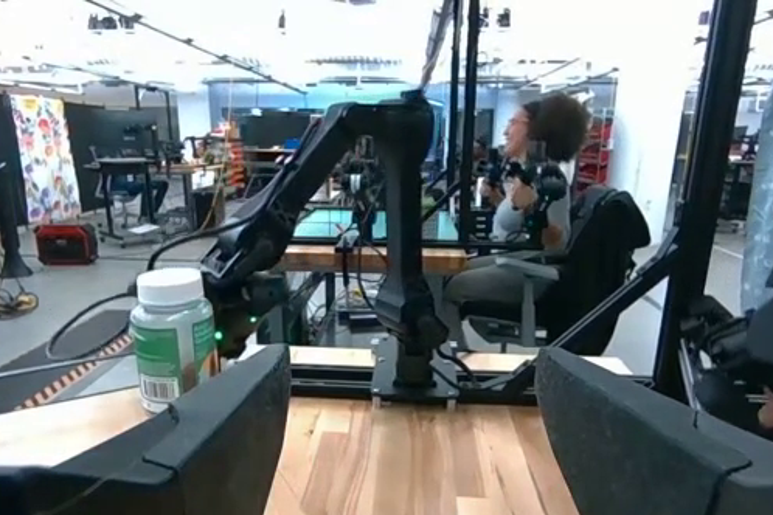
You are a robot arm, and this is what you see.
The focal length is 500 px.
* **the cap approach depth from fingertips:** 11 in.
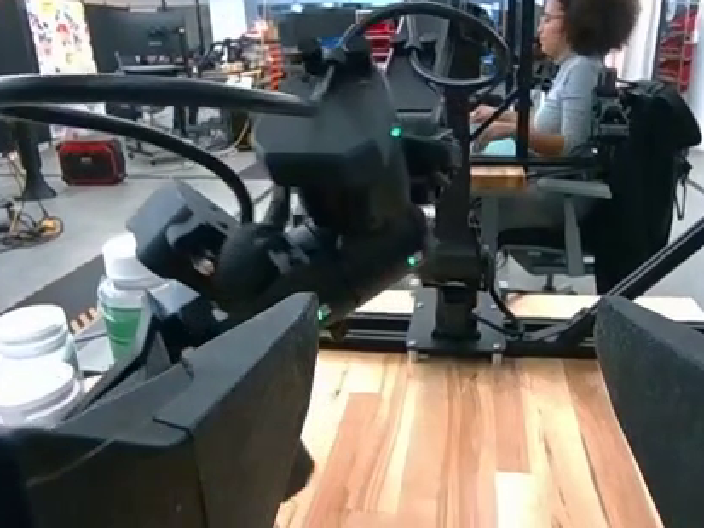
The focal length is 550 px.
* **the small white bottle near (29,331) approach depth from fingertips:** 6 in.
